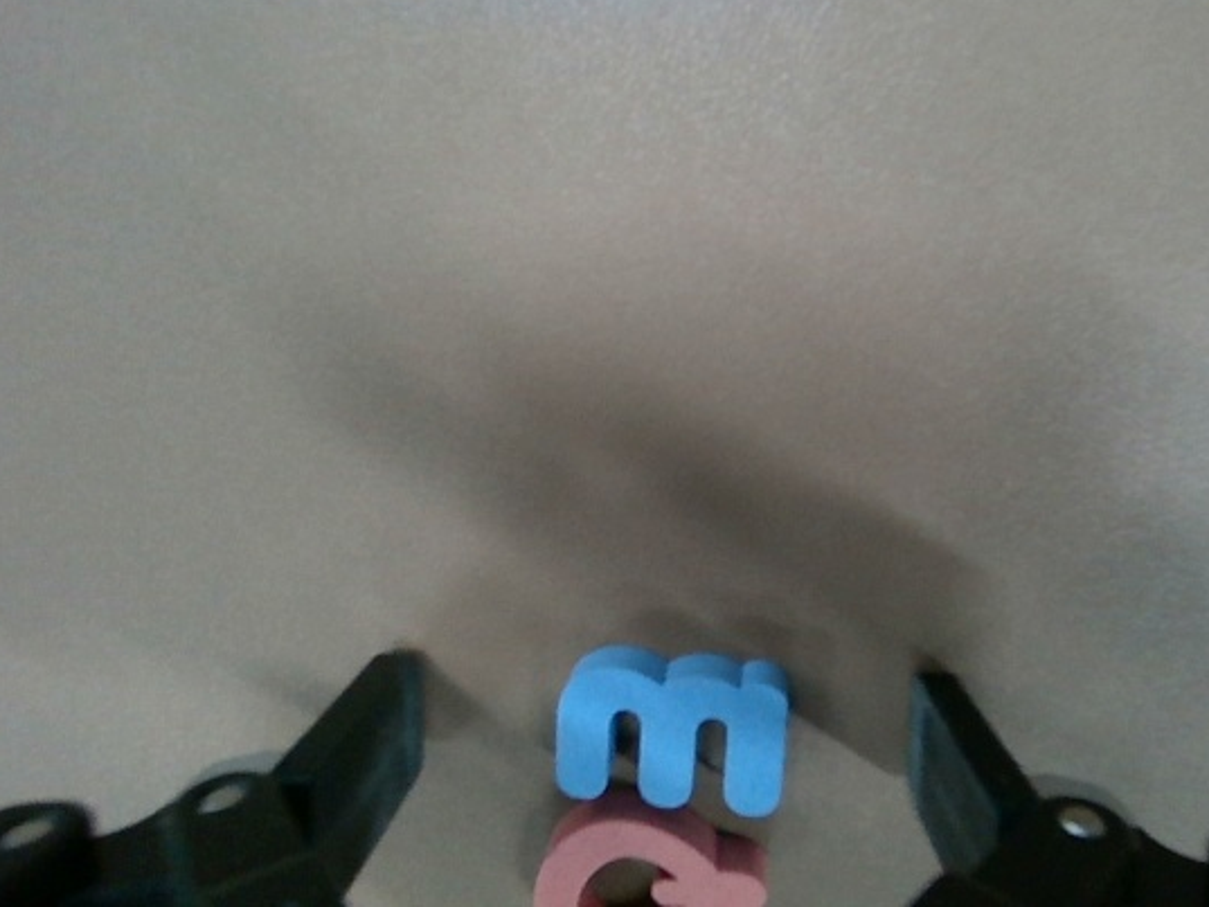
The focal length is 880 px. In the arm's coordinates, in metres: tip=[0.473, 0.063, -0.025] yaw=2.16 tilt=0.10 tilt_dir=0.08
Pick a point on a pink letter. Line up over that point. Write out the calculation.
Pink letter: at (649, 872)
Going straight down, the gripper lands at: (665, 706)
Error right in the picture ~ -0.001 m
Error up in the picture ~ -0.022 m
Picture right, in the arm's axes = (cos(yaw), sin(yaw)) = (cos(2.16), sin(2.16)) = (-0.556, 0.831)
Picture up, in the arm's axes = (-sin(yaw), cos(yaw)) = (-0.831, -0.556)
Move = error right * picture right + error up * picture up = -0.001 * (-0.556, 0.831) + (-0.022) * (-0.831, -0.556) = (0.019, 0.011) m
Goal = tip + move = (0.473, 0.063) + (0.019, 0.011) = (0.492, 0.074) m
Distance to move = sqrt(0.019**2 + 0.011**2) = 0.022 m
Lined up before moving (within 0.02 m)? 0.022 >= 0.02, so no
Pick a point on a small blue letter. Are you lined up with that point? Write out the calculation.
Small blue letter: at (674, 730)
Going straight down, the gripper lands at: (665, 706)
Error right in the picture ~ 0.005 m
Error up in the picture ~ 0.011 m (as if seen from straight overhead; perspective puts the point's pixel below the landing spot)
Picture right, in the arm's axes = (cos(yaw), sin(yaw)) = (cos(2.16), sin(2.16)) = (-0.556, 0.831)
Picture up, in the arm's axes = (-sin(yaw), cos(yaw)) = (-0.831, -0.556)
Move = error right * picture right + error up * picture up = 0.005 * (-0.556, 0.831) + 0.011 * (-0.831, -0.556) = (-0.012, -0.002) m
Goal = tip + move = (0.473, 0.063) + (-0.012, -0.002) = (0.461, 0.061) m
Distance to move = sqrt((-0.012)**2 + (-0.002)**2) = 0.012 m
Lined up (within 0.02 m)? 0.012 < 0.02, so yes
